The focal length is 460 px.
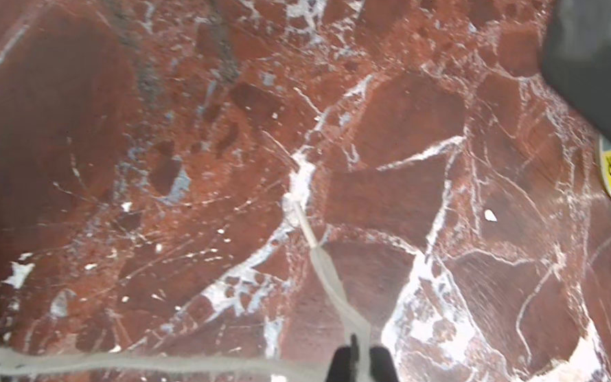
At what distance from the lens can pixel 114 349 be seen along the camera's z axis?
0.246 metres

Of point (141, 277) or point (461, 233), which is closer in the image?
point (141, 277)

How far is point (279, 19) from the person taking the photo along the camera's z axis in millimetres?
258

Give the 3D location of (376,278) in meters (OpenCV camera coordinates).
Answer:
(0.040, 0.043, 0.261)

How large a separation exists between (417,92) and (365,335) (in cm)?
13.0

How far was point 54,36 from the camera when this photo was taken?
0.803 ft

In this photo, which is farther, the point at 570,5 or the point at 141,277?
the point at 141,277

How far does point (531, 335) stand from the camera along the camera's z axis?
0.888 ft

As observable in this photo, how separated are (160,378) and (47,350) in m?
0.052

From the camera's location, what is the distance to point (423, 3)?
269 mm

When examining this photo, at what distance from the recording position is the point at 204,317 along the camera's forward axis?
25.1 centimetres

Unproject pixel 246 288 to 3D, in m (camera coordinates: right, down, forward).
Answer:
(-0.028, 0.044, 0.253)

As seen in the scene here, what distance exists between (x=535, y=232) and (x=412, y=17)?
14.4 cm

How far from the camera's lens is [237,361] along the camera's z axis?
0.252 meters

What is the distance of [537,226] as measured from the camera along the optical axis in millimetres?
274

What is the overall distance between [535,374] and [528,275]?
5.1 cm

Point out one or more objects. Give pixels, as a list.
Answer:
- white lace (134, 361)

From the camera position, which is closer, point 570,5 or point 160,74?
point 570,5
